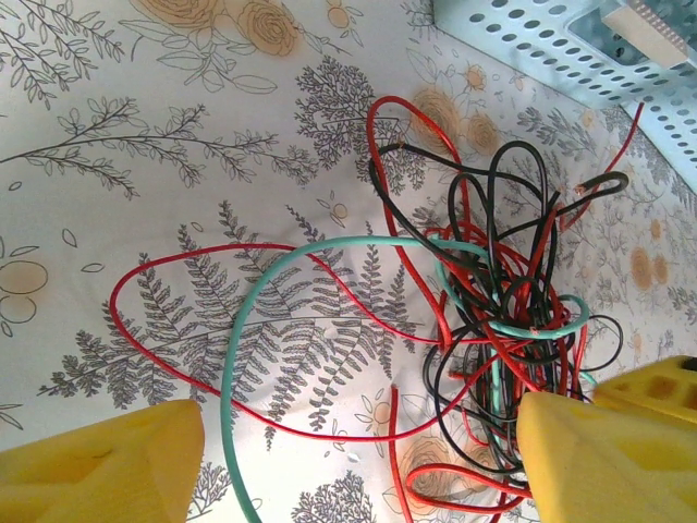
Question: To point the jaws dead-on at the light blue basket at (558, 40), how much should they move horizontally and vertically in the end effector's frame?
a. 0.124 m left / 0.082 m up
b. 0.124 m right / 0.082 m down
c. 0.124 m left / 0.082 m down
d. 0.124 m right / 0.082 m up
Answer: d

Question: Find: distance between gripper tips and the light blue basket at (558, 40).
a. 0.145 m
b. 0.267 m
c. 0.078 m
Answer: b

